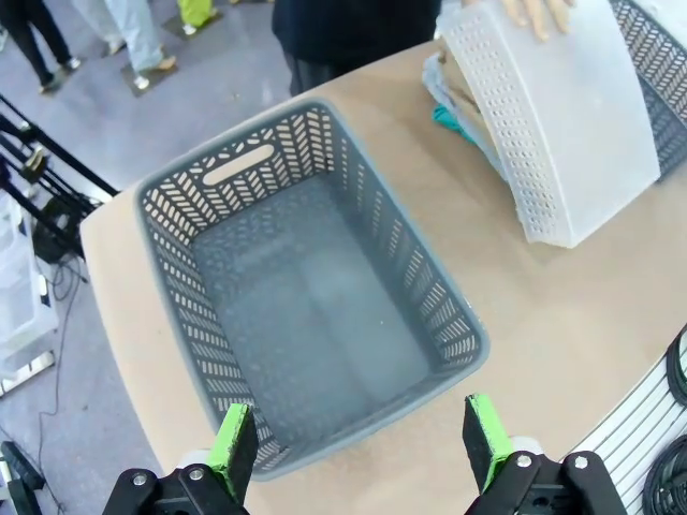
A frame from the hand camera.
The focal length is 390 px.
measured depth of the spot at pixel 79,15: 2179 mm
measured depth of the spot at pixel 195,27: 1863 mm
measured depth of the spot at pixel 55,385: 1241 mm
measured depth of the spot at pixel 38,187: 1598 mm
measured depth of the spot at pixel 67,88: 1851 mm
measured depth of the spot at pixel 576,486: 69 mm
